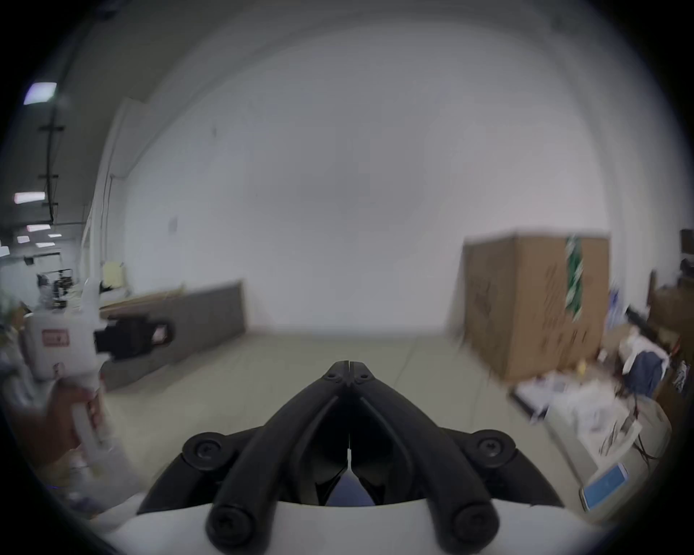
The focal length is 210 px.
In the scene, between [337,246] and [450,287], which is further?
[337,246]

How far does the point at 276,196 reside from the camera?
1314 mm

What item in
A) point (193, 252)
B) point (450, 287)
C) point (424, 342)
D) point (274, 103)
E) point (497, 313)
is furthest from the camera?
point (193, 252)

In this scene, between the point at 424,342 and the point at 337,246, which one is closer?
the point at 424,342

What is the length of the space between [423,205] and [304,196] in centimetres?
74.7

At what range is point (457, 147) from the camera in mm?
959

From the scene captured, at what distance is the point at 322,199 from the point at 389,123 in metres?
0.667

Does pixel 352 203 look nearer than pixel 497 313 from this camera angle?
No

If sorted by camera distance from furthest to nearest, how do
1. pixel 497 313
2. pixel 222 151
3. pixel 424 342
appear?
1. pixel 222 151
2. pixel 424 342
3. pixel 497 313

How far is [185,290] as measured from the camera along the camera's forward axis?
1.704 metres

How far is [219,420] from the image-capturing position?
454mm

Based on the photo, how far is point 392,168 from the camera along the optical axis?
1.092 m

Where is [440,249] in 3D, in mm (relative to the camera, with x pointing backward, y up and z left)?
(-1087, 160, -534)

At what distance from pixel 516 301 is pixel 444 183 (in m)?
0.821

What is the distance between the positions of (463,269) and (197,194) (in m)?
2.313

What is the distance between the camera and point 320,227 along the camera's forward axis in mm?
1256

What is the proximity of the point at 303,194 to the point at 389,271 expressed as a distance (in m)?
0.747

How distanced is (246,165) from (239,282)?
934 mm

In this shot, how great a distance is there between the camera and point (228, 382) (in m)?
0.684

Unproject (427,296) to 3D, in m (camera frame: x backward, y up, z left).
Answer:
(-1.136, -0.108, -0.468)

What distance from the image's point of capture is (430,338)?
3.379 feet

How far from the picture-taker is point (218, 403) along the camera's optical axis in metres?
0.540

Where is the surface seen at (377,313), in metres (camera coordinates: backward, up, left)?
(-1.219, -0.212, -0.186)
